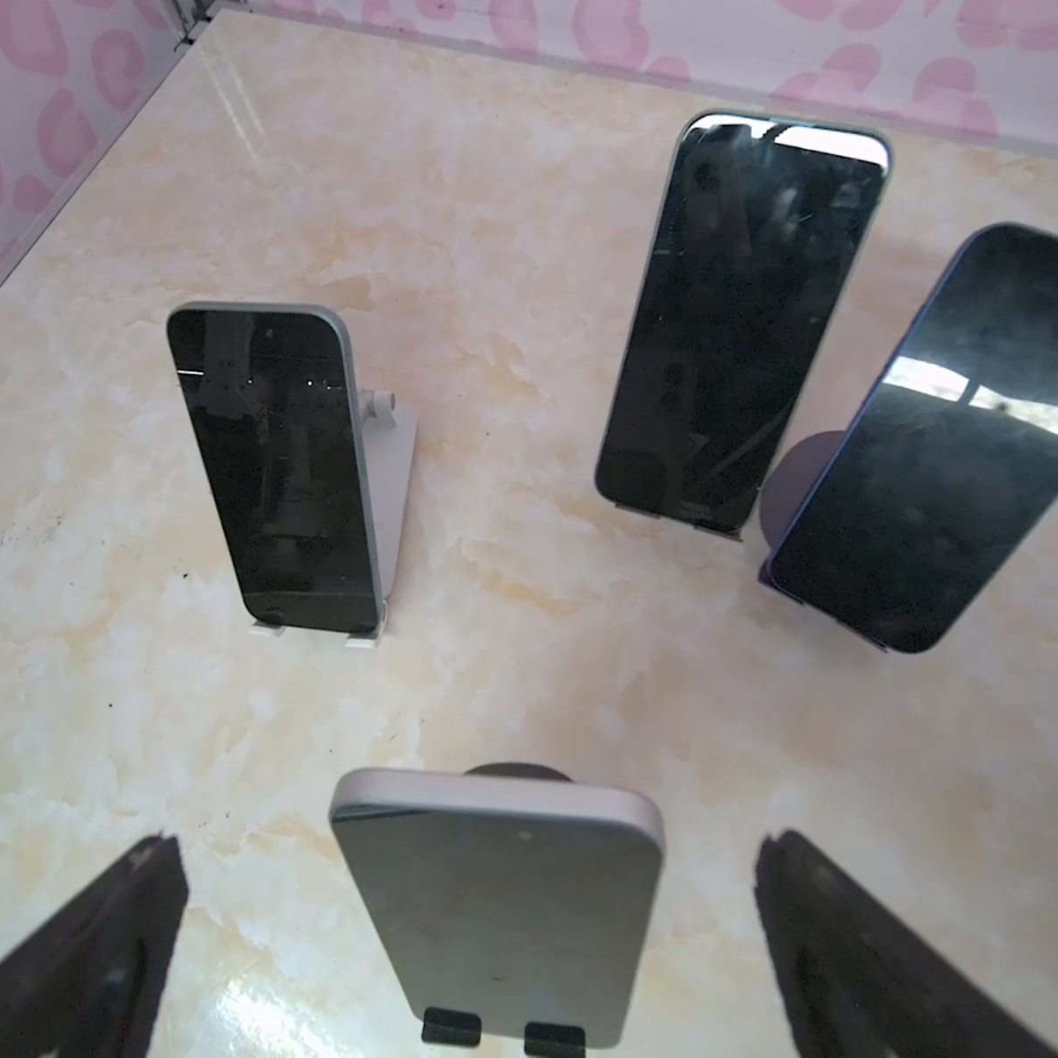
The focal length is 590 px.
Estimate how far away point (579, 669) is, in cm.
28.7
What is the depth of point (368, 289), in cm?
38.8
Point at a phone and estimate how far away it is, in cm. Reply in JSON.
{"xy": [1048, 328], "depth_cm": 20.5}
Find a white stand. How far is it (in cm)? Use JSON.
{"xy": [384, 416], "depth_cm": 33.2}
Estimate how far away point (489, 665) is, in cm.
29.4
